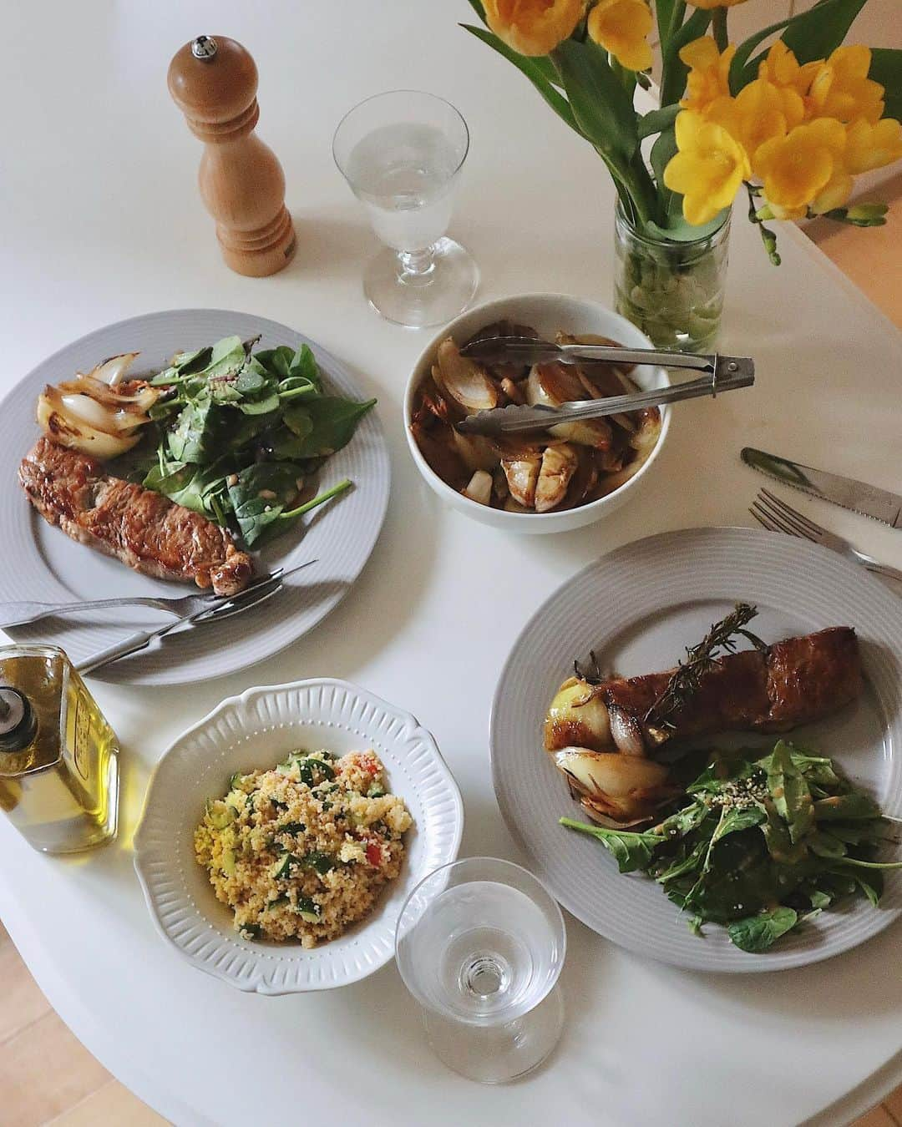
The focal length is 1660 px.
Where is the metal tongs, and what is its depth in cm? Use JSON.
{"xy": [598, 407], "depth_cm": 105.1}
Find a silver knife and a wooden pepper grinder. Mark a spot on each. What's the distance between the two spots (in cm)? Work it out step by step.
Silver knife: at (197, 617), depth ≈ 105.3 cm
Wooden pepper grinder: at (234, 154), depth ≈ 115.6 cm
Gap across the image ≈ 31.9 cm
Depth gap = 115.6 - 105.3 = 10.3 cm
Distance = √(gap across the image² + depth gap²) = √(31.9² + 10.3²) = 33.5 cm
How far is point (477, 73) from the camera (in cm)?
130.9
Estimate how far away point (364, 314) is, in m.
1.205
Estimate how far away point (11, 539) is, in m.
1.100
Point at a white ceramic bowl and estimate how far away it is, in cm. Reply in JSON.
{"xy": [265, 746], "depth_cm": 99.8}
